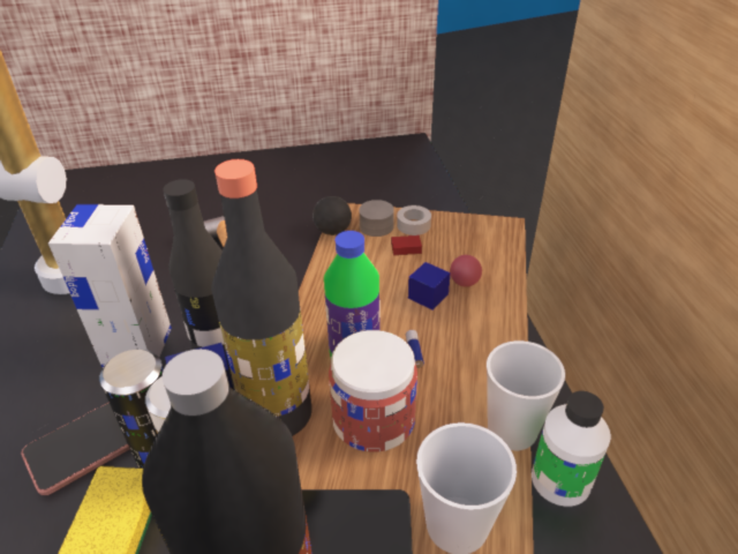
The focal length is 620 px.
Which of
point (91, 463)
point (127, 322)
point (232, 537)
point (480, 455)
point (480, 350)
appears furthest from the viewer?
point (480, 350)

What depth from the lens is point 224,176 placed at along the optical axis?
47.4 cm

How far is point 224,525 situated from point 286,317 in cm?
24.5

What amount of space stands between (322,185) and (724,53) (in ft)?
1.967

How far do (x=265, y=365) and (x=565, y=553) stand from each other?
31.8cm

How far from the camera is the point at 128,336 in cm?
69.1

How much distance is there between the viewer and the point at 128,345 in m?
0.700

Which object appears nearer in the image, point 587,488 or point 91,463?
point 587,488

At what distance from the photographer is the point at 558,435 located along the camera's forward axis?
543mm

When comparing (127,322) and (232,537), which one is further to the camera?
(127,322)

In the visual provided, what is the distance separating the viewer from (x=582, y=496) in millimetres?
580

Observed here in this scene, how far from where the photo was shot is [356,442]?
2.041 ft

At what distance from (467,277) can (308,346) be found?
0.225m

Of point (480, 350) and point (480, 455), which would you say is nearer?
point (480, 455)

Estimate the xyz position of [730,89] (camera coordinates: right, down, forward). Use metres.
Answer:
(0.452, -0.234, 0.771)

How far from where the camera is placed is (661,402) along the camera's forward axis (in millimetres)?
1009

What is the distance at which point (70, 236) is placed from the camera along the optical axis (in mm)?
618

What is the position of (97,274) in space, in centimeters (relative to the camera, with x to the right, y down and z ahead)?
(-27.8, -0.3, 63.3)

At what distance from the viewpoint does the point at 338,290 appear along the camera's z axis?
0.644 meters

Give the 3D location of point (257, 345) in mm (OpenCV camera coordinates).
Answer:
(-100, 62, 554)

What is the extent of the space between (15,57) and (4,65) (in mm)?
346

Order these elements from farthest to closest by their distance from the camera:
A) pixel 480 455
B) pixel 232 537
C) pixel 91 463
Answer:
pixel 91 463
pixel 480 455
pixel 232 537

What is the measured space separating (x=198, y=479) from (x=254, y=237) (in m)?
0.234
